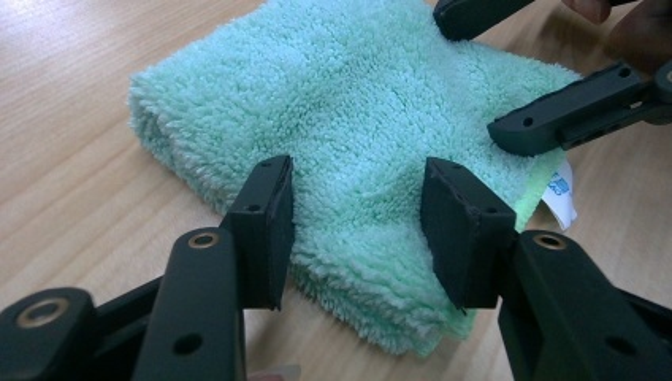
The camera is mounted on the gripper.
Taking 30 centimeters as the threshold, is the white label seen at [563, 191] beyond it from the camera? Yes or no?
no
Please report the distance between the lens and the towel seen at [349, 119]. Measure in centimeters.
10.7 centimeters
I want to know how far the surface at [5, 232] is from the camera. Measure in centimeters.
10.2 centimeters
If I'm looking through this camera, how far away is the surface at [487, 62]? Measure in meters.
0.142 meters
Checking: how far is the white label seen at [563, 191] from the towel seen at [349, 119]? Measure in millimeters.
86 millimeters
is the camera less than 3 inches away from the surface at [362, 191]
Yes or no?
no
